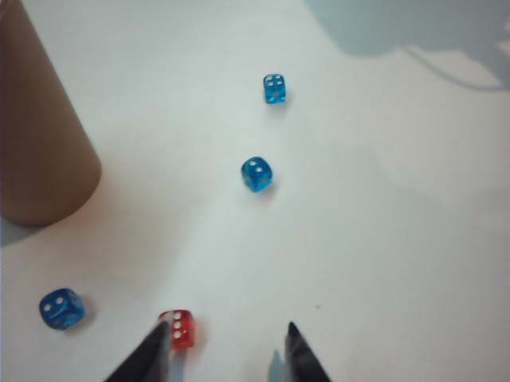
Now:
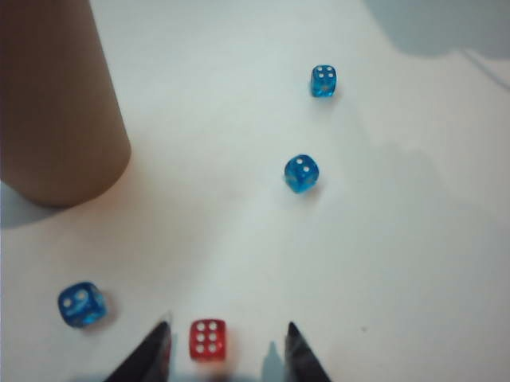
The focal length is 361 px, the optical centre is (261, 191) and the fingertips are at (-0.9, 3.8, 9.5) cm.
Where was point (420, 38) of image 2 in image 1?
[364, 39]
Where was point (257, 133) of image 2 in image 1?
[216, 140]
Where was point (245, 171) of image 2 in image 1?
[207, 176]
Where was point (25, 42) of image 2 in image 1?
out of view
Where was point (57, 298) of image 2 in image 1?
[39, 304]
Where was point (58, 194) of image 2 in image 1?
[36, 213]
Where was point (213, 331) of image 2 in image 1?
[178, 320]
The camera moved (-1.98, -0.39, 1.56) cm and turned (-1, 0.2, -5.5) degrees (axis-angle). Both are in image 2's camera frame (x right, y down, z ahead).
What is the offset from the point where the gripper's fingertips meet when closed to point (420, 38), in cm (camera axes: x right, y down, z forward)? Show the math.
Same point in image 1: (364, 39)
Lens distortion: small
With the camera's turn undone = (364, 39) rotated by (1, -0.2, 5.5) degrees = (378, 42)
Shift in x = 378 − 420 = -42 px
Pixels from centre = 378 − 261 = 117 px
Depth = (focal length × move right − pixels from centre × move ahead) / shift = (361 × (-1.98) − 117 × 1.56) / (-42) = (-714.78 − 182.52) / (-42) = -897.3 / (-42) = 21.4 cm
Right of the camera = (x − centre x) × depth / focal length = (420 − 261) × 21.4 / 361 = 9.4 cm
Down from the camera = (y − centre y) × depth / focal length = (38 − 191) × 21.4 / 361 = -9.1 cm
Offset = (right, down, depth) − fingertips = (9.4, -9.1, 21.4) − (-0.9, 3.8, 9.5) = (10.3, -12.9, 11.9) cm
Between the fingers? no
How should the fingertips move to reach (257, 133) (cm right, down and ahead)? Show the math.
Same point in image 1: (216, 140)
Lens distortion: small
With the camera's turn undone = (216, 140) rotated by (1, -0.2, 5.5) degrees = (220, 129)
Shift in x = 220 − 257 = -37 px
Pixels from centre = 220 − 261 = -41 px
Depth = (focal length × move right − pixels from centre × move ahead) / shift = (361 × (-1.98) − (-41) × 1.56) / (-37) = (-714.78 − (-63.96)) / (-37) = -650.82 / (-37) = 17.6 cm
Right of the camera = (x − centre x) × depth / focal length = (257 − 261) × 17.6 / 361 = -0.2 cm
Down from the camera = (y − centre y) × depth / focal length = (133 − 191) × 17.6 / 361 = -2.8 cm
Offset = (right, down, depth) − fingertips = (-0.2, -2.8, 17.6) − (-0.9, 3.8, 9.5) = (0.7, -6.6, 8.1) cm
Between the fingers? no
